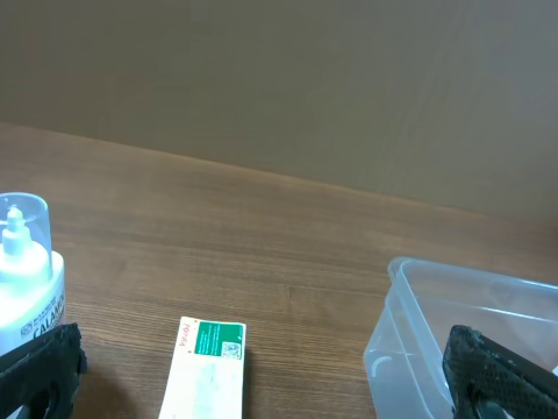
From the camera's view, to reach the small bottle, which way must the container at (545,319) travel horizontally?
A. right
B. left
B
Would carrying the small bottle to the container at (545,319) move it farther from the camera or closer to the camera?
A. closer
B. farther
B
